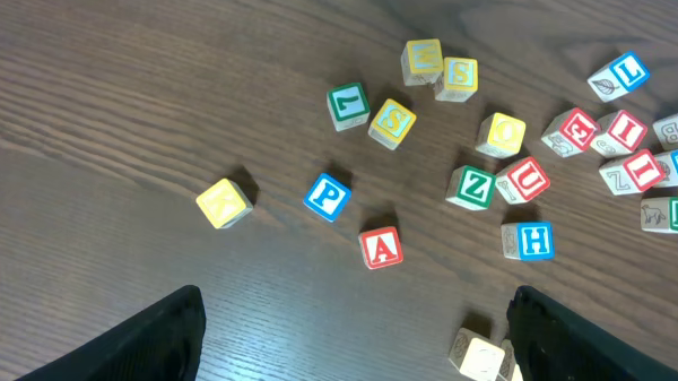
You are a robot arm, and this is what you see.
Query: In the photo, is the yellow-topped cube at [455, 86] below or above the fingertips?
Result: Above.
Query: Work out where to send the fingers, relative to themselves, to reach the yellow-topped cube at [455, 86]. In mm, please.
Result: Right 90 mm, up 2 mm and forward 255 mm.
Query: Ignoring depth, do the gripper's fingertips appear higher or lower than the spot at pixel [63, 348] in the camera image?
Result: Higher.
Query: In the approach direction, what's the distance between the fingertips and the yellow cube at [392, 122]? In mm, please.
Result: ~232 mm.
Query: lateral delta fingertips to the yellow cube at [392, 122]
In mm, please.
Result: Right 33 mm.
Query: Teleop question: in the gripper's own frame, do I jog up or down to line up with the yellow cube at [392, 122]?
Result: Down.
